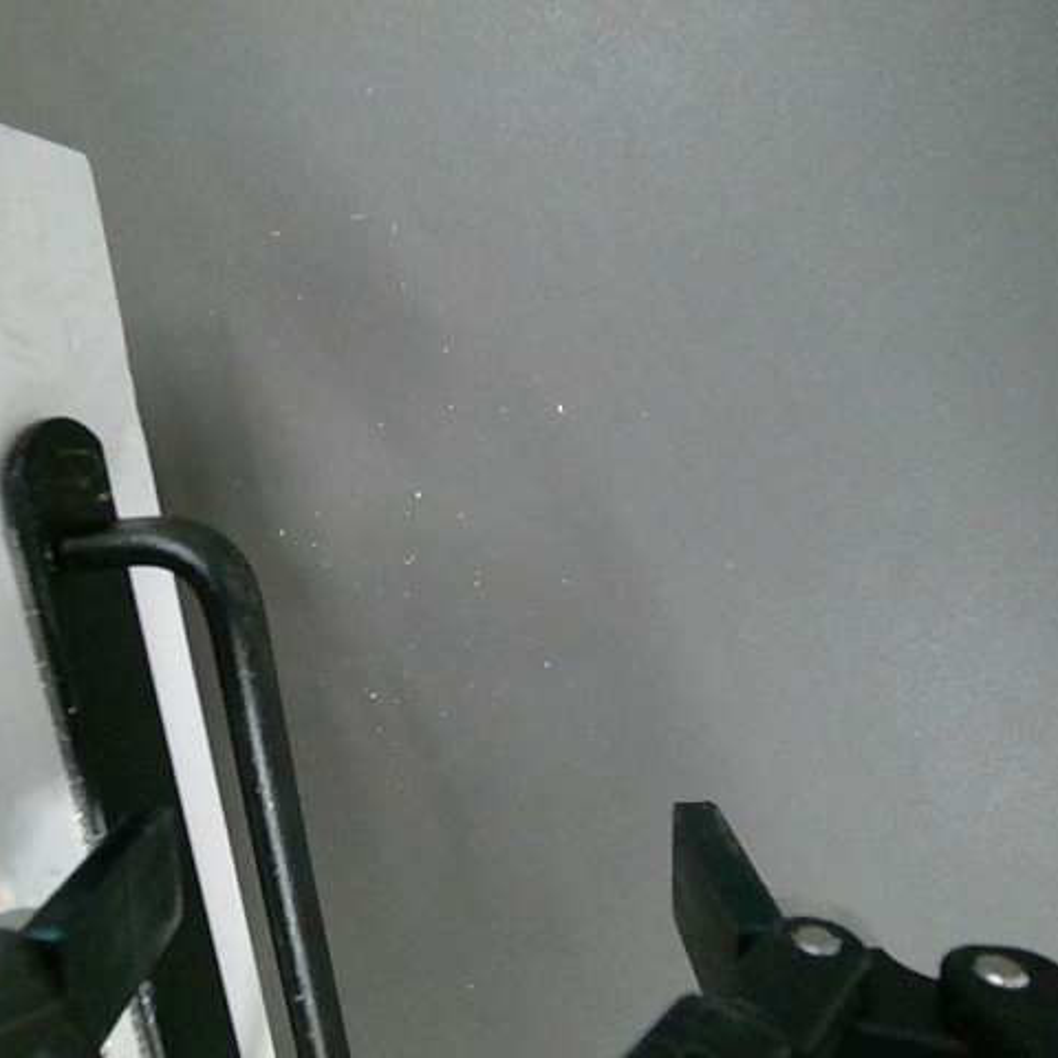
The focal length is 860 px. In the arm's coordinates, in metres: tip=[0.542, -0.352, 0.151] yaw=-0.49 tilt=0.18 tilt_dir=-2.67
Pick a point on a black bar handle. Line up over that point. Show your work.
Black bar handle: at (263, 772)
Where the gripper would land: (497, 602)
Offset right in the picture ≈ -0.030 m
Offset up in the picture ≈ 0.019 m (as if seen from straight overhead; perspective puts the point's pixel below the landing spot)
Picture right, in the arm's axes = (cos(yaw), sin(yaw)) = (cos(-0.49), sin(-0.49)) = (0.882, -0.471)
Picture up, in the arm's axes = (-sin(yaw), cos(yaw)) = (0.471, 0.882)
Move = offset right * picture right + offset up * picture up = -0.030 * (0.882, -0.471) + 0.019 * (0.471, 0.882) = (-0.018, 0.031) m
Target = tip + move = (0.542, -0.352) + (-0.018, 0.031) = (0.524, -0.321) m
Distance to move = sqrt((-0.018)^2 + 0.031^2) = 0.036 m
Lined up before the move (within 0.02 m)? 0.036 >= 0.02, so no
